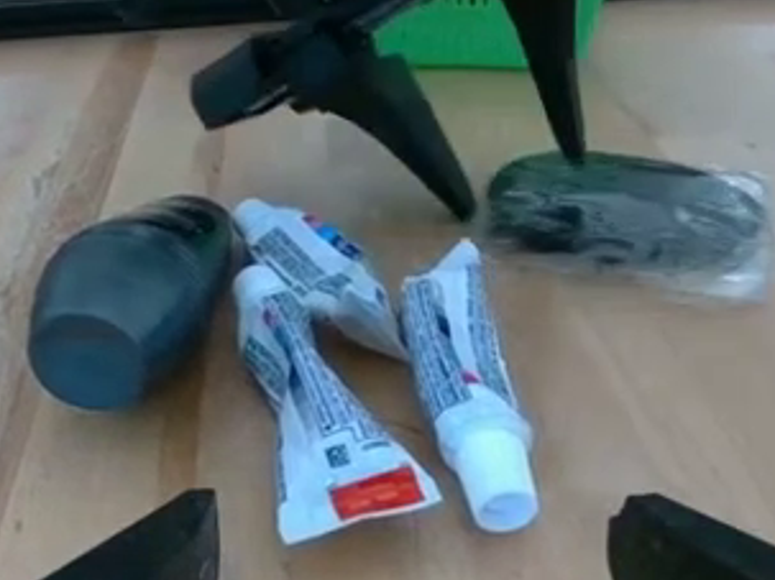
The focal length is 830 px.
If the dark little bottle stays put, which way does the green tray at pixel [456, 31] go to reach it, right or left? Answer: Left.
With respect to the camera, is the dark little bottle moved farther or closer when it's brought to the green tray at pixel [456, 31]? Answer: Farther.
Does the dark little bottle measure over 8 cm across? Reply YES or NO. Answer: NO.
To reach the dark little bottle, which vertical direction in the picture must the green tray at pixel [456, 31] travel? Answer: Down.
